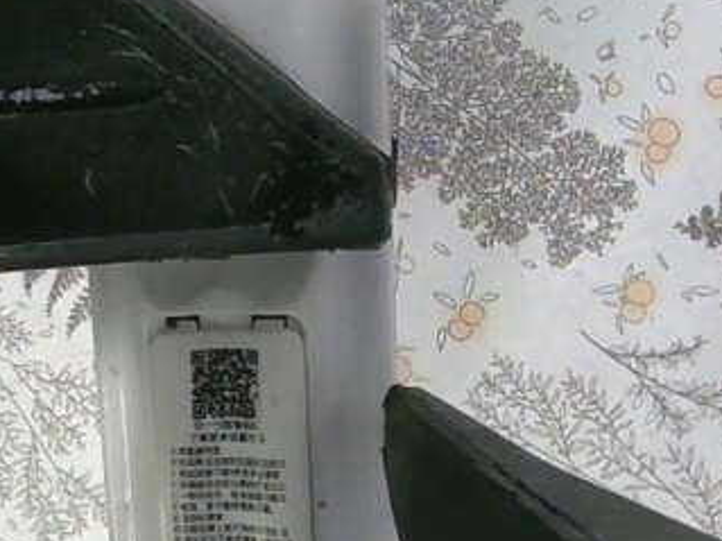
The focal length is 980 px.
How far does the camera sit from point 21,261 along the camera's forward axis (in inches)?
5.15

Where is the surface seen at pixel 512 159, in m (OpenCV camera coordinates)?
(0.055, -0.042, 0.398)

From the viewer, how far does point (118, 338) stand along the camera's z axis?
0.150m

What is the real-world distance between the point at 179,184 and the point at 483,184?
0.275 metres

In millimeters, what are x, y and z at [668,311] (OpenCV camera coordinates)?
(111, 16, 397)

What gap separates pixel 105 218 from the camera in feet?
0.438

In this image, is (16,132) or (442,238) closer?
(16,132)

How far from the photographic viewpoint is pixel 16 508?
0.414 m

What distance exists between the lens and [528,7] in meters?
0.396

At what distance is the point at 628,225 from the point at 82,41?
29.8 cm

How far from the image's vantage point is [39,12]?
5.12 inches

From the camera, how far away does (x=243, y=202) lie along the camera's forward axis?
13.5cm

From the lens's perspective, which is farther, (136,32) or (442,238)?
(442,238)

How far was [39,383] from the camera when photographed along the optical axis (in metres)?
0.412

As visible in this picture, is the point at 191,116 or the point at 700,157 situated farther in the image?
the point at 700,157

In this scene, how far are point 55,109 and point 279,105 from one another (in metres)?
0.031

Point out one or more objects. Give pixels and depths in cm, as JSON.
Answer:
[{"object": "fern-and-flower patterned tablecloth", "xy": [652, 78], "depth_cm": 39.4}]

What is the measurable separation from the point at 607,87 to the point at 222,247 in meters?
0.289
